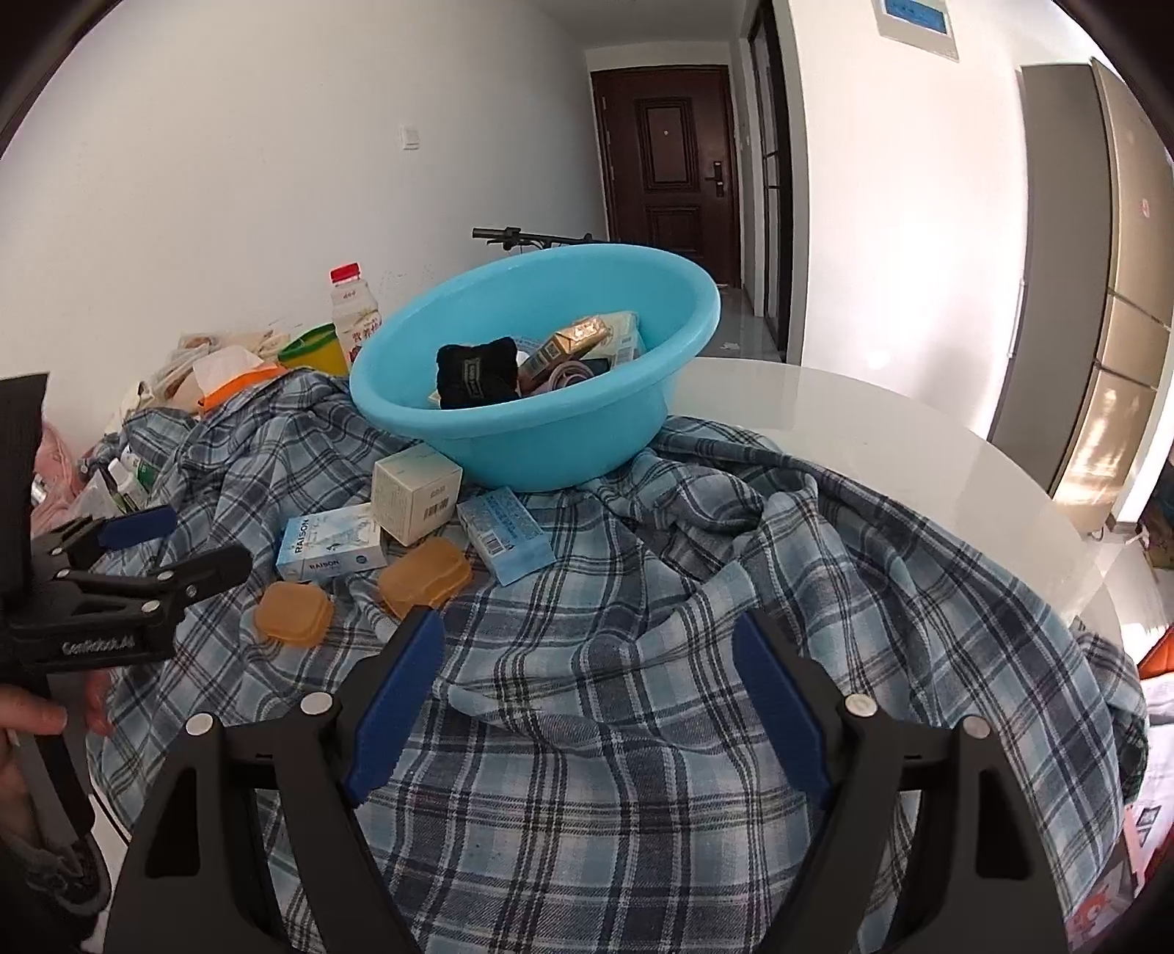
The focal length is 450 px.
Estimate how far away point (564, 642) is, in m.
0.237
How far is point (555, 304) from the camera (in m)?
0.460
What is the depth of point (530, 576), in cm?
28.4
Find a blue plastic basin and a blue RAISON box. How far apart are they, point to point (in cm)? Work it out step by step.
Blue plastic basin: pixel (560, 439), depth ≈ 29.0 cm
Blue RAISON box: pixel (503, 531), depth ≈ 29.4 cm
Gap in the image plane ≈ 7.1 cm
Depth gap = 29.4 - 29.0 = 0.4 cm
Straight-line distance = sqrt(gap in the image plane^2 + depth gap^2) = sqrt(7.1^2 + 0.4^2) = 7.1 cm
